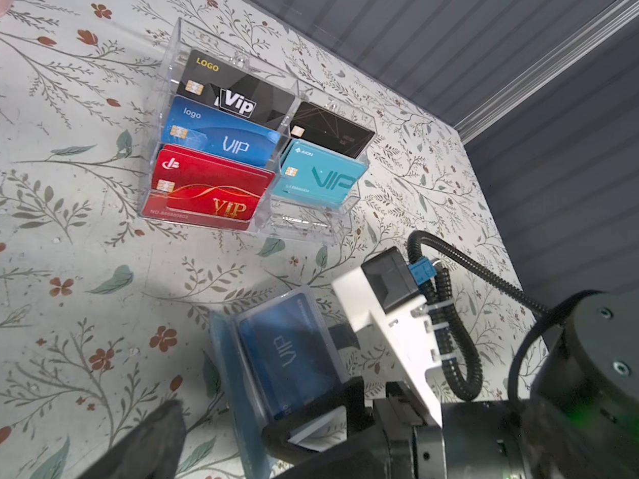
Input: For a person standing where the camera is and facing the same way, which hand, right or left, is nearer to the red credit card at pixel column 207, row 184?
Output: Left
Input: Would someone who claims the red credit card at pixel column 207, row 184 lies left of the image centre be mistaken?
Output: No
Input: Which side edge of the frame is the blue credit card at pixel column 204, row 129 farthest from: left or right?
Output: Right
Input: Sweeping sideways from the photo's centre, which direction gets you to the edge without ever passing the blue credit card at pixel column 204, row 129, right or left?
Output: Right
